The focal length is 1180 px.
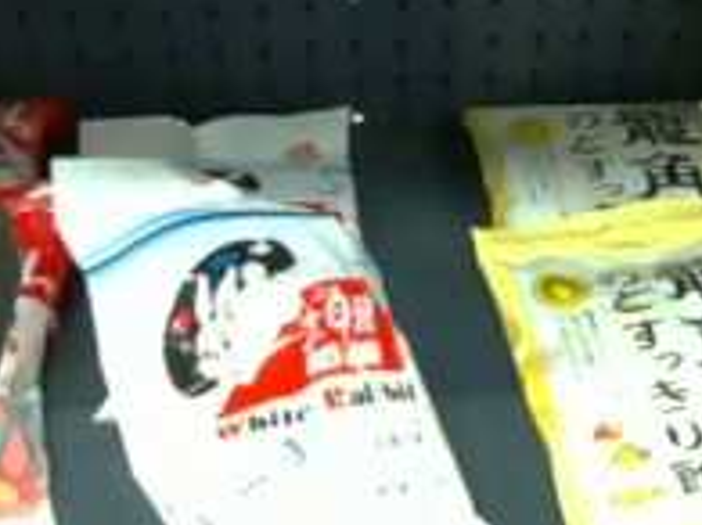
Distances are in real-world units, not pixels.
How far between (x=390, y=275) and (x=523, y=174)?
0.09 metres

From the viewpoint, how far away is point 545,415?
0.49 metres

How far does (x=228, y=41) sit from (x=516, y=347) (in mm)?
224

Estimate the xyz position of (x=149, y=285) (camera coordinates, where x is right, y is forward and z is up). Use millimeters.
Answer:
(-81, 484, -11)

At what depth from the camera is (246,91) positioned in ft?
2.09

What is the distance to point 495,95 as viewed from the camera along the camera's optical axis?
0.64m

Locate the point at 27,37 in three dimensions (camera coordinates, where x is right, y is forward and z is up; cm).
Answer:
(-16.4, 61.2, 11.3)

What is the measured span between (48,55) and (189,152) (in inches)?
3.70

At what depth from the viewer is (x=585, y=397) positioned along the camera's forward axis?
490 mm

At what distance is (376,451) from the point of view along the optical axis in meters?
0.45

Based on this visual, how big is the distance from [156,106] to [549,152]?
209 mm

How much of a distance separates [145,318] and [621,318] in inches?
8.01

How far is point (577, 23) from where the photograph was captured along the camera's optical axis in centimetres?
61.4

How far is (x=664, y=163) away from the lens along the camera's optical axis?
0.60 metres

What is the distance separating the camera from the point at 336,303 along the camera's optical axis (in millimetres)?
479

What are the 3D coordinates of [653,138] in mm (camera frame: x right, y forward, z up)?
(156, 609, 62)

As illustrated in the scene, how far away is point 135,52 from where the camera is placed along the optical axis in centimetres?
61.9

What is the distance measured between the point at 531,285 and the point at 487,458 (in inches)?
3.49
